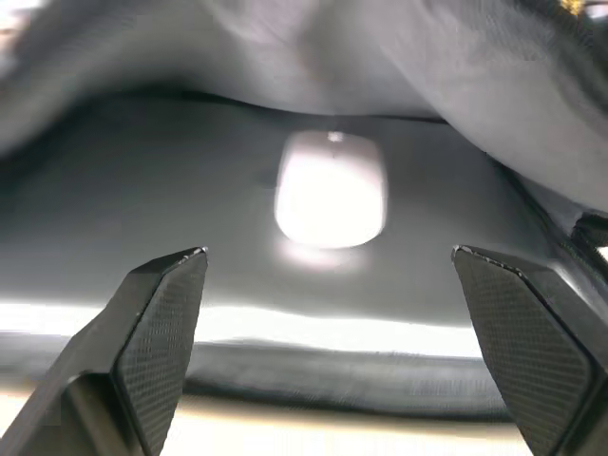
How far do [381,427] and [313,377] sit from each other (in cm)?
3.6

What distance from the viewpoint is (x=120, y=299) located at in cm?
6.8

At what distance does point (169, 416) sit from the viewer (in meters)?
0.07

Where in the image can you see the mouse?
(332, 188)

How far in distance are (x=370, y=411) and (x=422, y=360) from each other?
3.5cm

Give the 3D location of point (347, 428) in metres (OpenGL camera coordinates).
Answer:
(0.020, -0.088, -0.161)

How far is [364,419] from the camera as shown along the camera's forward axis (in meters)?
0.16

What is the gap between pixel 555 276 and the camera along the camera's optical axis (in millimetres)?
73

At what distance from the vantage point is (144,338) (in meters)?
0.06

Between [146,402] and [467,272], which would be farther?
[467,272]

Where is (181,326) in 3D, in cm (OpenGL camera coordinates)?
(-2.6, -2.2, -8.1)

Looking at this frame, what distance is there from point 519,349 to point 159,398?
7.0 cm

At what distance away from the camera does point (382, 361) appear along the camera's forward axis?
0.18m

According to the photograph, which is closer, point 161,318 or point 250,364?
point 161,318

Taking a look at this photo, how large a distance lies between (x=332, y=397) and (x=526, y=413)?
0.362 ft

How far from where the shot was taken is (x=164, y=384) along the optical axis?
2.79 inches

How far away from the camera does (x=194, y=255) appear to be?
0.303 ft
